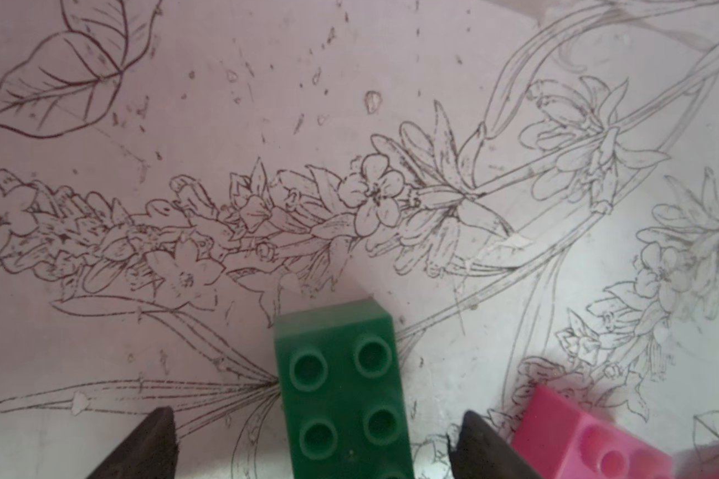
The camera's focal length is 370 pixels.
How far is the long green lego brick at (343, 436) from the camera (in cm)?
9.3
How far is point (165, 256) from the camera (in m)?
0.110
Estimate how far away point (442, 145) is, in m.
0.117
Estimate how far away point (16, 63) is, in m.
0.105
